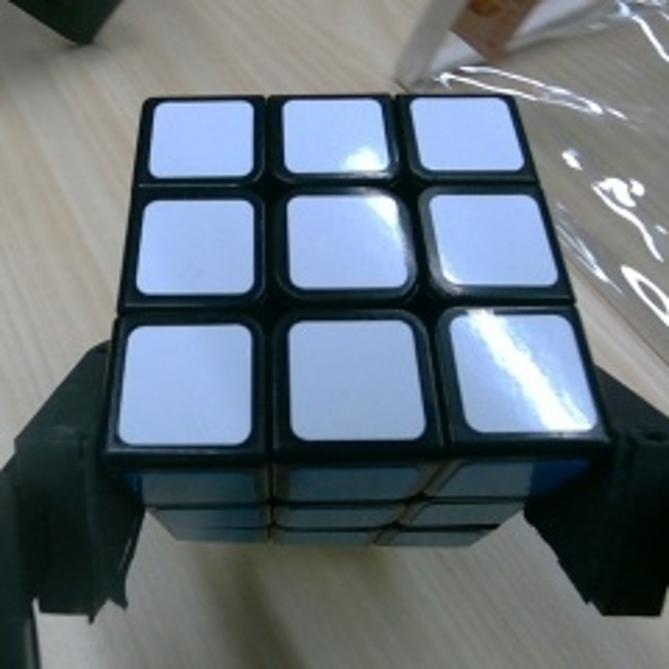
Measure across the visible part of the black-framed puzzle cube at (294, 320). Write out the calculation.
Real size ≈ 5.0 cm
Edges: (118, 320), (578, 320)
Apparent size = 578 − 118 = 460 px
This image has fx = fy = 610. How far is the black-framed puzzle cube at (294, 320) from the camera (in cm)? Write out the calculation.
Distance = focal length × real size ÷ apparent size = 610 × 5.0 ÷ 460 = 6.6 cm
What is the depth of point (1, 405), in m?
0.153
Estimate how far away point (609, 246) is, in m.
0.184
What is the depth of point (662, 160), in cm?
20.3
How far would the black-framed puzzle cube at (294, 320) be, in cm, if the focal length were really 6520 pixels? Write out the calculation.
Distance = focal length × real size ÷ apparent size = 6520 × 5.0 ÷ 460 = 70.9 cm
